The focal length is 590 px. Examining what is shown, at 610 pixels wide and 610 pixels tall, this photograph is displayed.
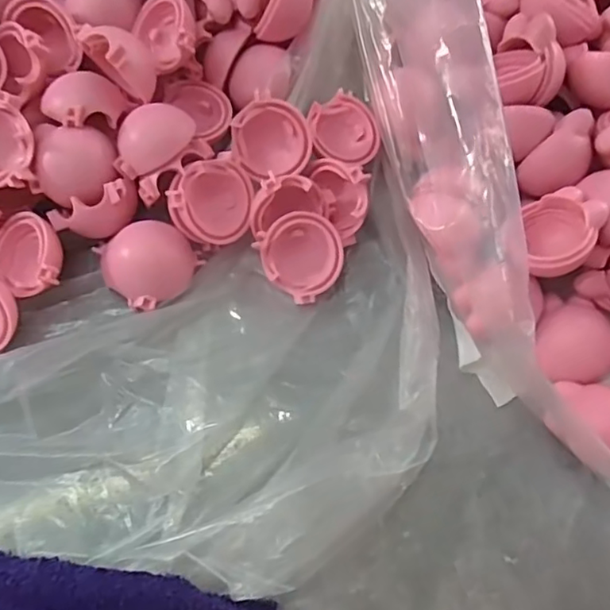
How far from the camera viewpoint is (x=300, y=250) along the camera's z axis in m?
0.22

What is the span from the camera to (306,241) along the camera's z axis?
0.708 feet

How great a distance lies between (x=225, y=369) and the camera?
20.5 centimetres

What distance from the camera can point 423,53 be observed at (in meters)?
0.21

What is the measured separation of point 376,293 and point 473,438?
0.06 meters

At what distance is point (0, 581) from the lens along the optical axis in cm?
16.8

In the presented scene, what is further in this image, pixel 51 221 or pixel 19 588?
pixel 51 221

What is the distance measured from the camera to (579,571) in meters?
0.19

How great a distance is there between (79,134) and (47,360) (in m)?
0.08

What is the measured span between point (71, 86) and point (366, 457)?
0.16m

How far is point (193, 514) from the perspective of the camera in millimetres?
185

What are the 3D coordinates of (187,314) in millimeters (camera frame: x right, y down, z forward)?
(-43, 4, 213)

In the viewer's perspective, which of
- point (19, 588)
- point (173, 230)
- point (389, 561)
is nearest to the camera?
point (19, 588)

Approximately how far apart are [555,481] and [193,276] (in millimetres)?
145

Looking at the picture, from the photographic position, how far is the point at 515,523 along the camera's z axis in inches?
7.68

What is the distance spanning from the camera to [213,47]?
22.9cm

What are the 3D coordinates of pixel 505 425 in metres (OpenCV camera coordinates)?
(0.070, 0.042, 0.206)

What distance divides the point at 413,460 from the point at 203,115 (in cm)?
15.3

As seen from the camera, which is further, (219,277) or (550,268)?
(219,277)

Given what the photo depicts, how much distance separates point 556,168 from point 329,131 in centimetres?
8.6

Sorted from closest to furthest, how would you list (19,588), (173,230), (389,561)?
1. (19,588)
2. (389,561)
3. (173,230)

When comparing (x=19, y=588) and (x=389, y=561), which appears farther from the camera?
(x=389, y=561)

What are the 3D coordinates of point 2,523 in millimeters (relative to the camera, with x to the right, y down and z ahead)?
(-92, 67, 180)
